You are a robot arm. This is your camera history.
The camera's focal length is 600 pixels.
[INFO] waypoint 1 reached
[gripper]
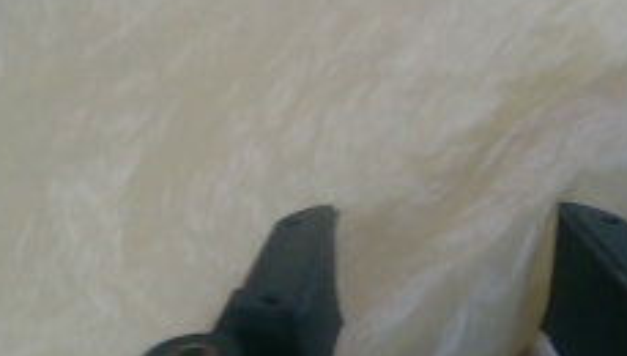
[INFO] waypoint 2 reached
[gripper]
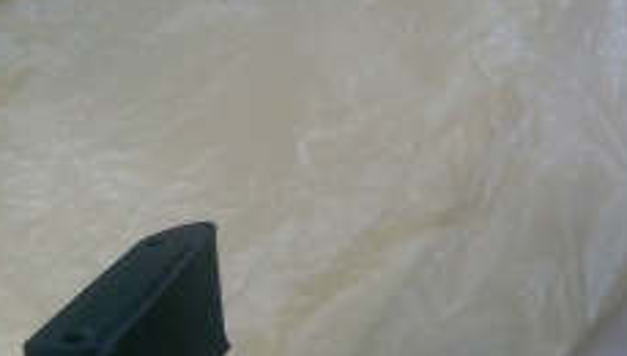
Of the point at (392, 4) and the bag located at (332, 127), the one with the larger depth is the point at (392, 4).
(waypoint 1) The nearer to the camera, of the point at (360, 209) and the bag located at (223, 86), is the point at (360, 209).
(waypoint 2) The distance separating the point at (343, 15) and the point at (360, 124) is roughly five centimetres.
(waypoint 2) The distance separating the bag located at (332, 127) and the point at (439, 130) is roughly three centimetres.
